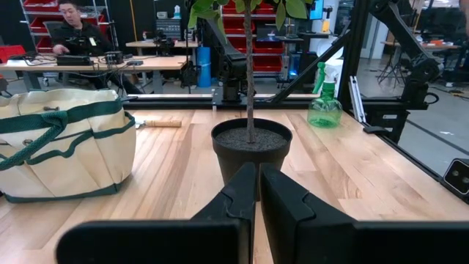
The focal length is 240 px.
How far is the bag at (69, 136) laterally from where the fingertips are? Tell me briefly.
Should be 23.7 centimeters left.

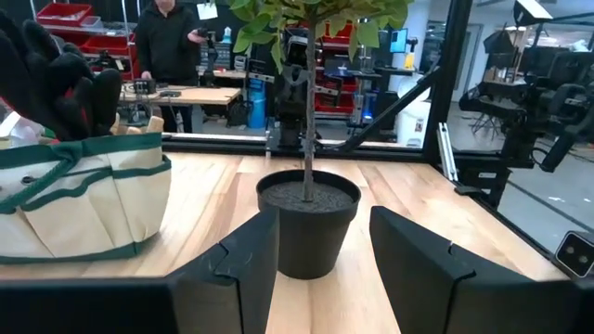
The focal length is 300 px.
How far is the fabric at (85, 188) laterally from where the fingertips are? Tell me briefly.
Should be 23.3 centimeters left.

